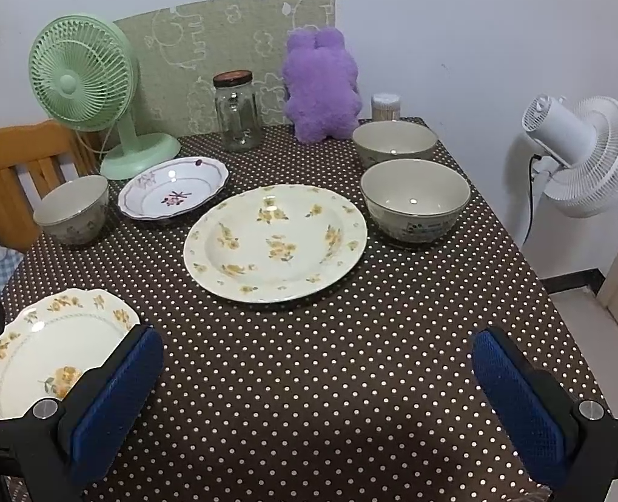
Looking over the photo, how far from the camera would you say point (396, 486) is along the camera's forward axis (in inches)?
9.15

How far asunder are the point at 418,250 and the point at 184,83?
58.2 cm

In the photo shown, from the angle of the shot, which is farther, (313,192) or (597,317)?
(597,317)

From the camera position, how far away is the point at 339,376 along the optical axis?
312 mm

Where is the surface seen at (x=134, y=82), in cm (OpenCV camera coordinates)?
(-28.7, -26.9, 51.9)

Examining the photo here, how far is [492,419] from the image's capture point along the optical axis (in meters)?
0.26

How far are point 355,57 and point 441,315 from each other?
559 mm

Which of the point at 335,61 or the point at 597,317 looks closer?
the point at 335,61

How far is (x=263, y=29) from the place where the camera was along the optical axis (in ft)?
2.07

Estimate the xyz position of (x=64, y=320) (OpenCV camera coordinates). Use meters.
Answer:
(-0.273, 0.083, 0.350)

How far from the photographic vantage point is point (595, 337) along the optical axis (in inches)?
41.42

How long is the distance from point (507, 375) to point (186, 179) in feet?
1.90

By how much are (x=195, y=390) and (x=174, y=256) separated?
0.20 meters

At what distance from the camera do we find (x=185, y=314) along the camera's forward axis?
1.241 feet

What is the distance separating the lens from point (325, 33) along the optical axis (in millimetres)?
621

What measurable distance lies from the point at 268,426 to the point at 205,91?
26.01 inches

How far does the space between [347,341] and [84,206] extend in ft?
1.43

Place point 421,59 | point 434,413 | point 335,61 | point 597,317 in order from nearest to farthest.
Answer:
point 434,413 < point 335,61 < point 421,59 < point 597,317

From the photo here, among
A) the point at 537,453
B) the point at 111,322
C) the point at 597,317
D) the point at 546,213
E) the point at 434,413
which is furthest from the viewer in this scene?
the point at 597,317

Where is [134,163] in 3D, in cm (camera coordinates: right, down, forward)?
(-33.0, -15.9, 63.9)

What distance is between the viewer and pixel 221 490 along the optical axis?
0.778 feet

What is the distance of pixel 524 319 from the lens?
33.3 cm

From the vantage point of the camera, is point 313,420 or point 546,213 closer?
point 313,420
